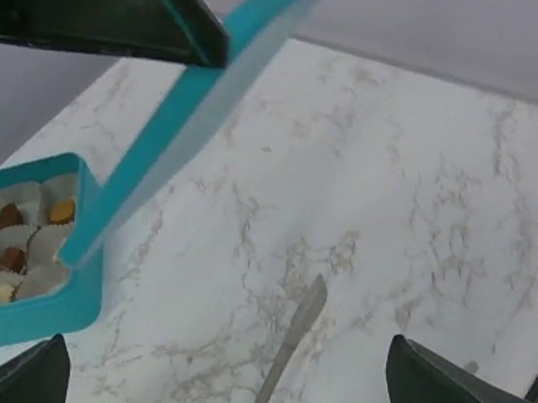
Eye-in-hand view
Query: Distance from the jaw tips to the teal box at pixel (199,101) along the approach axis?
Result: Around 11.6 cm.
